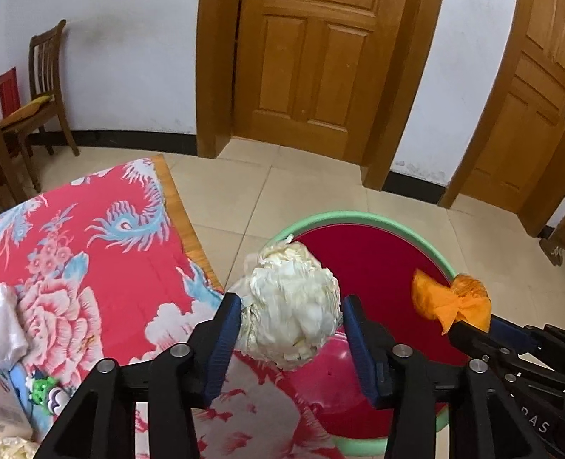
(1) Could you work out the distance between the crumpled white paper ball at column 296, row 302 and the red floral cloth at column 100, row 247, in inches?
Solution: Straight-line distance, the crumpled white paper ball at column 296, row 302 to the red floral cloth at column 100, row 247: 8.0 in.
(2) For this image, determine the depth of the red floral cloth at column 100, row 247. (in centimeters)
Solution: The range from the camera to the red floral cloth at column 100, row 247 is 20.2 cm.
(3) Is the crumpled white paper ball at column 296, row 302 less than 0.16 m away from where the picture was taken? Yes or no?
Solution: yes
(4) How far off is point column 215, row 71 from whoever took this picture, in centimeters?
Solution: Point column 215, row 71 is at a depth of 104.6 cm.
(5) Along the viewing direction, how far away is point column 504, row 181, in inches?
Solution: From where the picture was taken, point column 504, row 181 is about 48.8 in away.
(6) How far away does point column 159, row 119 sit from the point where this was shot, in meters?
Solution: From the viewpoint of this photo, point column 159, row 119 is 1.217 m away.
